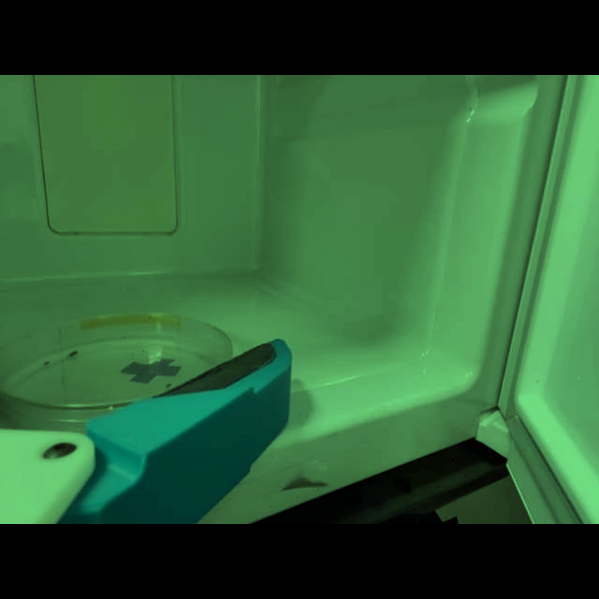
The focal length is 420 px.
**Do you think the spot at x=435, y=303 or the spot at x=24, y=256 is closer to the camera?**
spot at x=435, y=303

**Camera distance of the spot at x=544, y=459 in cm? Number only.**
16.6

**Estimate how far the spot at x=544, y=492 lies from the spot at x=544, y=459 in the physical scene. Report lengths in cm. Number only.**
1.2

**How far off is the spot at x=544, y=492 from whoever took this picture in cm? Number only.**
16.3

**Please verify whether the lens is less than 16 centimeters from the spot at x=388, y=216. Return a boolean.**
False

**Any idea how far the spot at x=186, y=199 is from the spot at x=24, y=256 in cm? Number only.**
12.7

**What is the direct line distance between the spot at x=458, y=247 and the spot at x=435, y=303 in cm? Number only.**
3.3

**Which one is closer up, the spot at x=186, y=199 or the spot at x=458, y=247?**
spot at x=458, y=247

